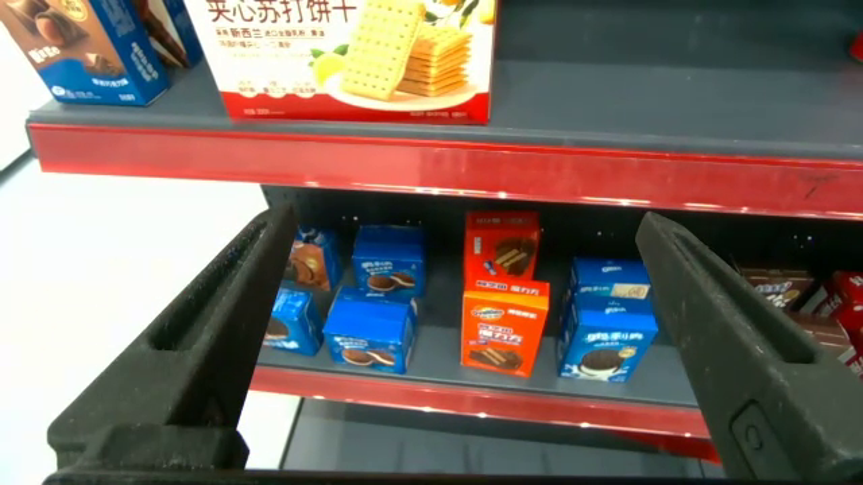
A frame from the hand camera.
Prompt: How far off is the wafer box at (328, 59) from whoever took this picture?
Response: Relative to the camera, the wafer box at (328, 59) sits at a depth of 31.1 centimeters.

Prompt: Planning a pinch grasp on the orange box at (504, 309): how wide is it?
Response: The real width of the orange box at (504, 309) is roughly 11.3 centimeters.

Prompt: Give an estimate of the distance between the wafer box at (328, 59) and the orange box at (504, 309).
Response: The wafer box at (328, 59) and the orange box at (504, 309) sit about 41.7 centimeters from each other.

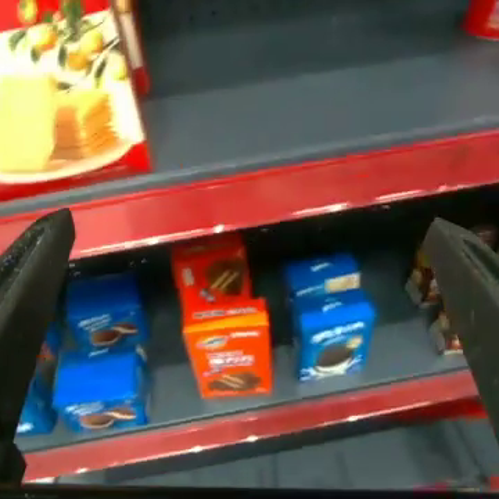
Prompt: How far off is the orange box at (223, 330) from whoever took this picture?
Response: Relative to the camera, the orange box at (223, 330) sits at a depth of 63.1 centimeters.

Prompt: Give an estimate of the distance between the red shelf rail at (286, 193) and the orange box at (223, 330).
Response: The red shelf rail at (286, 193) and the orange box at (223, 330) sit about 31.6 centimeters from each other.

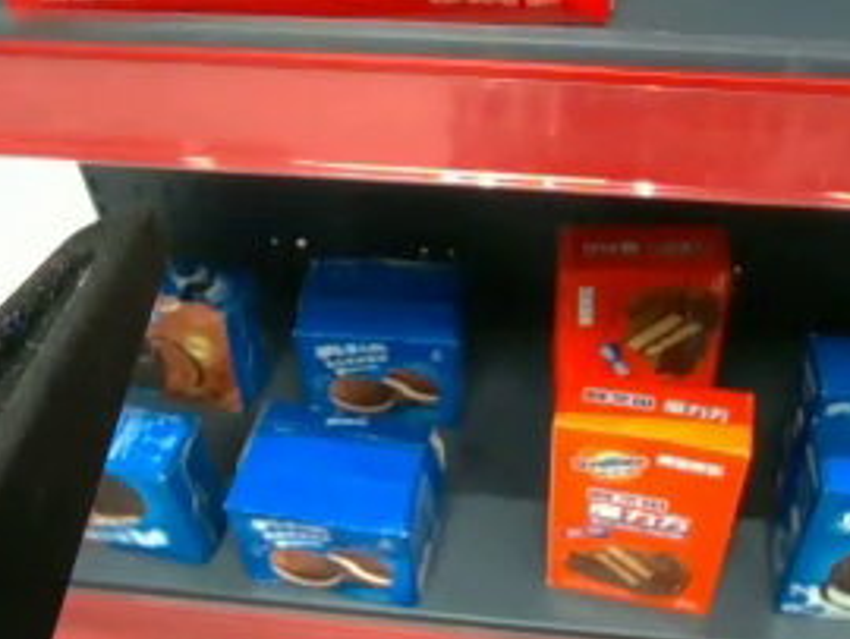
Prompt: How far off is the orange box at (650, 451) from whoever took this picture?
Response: Relative to the camera, the orange box at (650, 451) sits at a depth of 61.9 centimeters.

